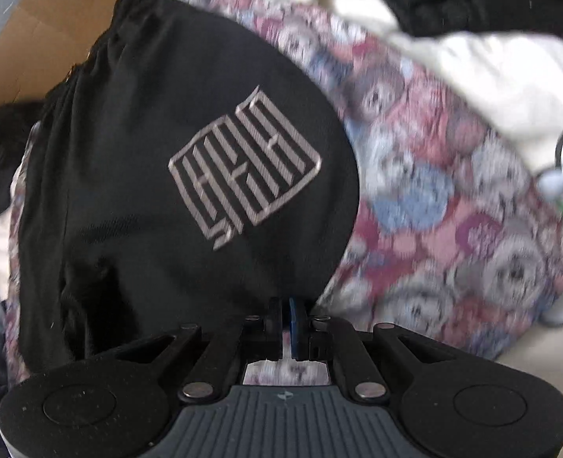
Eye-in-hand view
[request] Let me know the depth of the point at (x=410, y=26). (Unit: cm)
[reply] 15.2cm
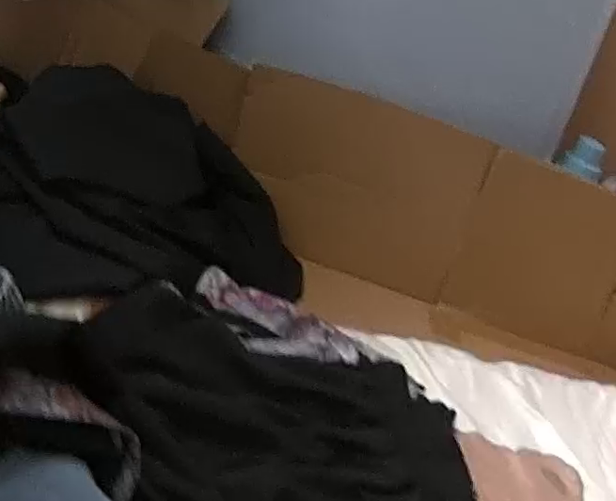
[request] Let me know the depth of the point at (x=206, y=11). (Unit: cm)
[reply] 73.8cm
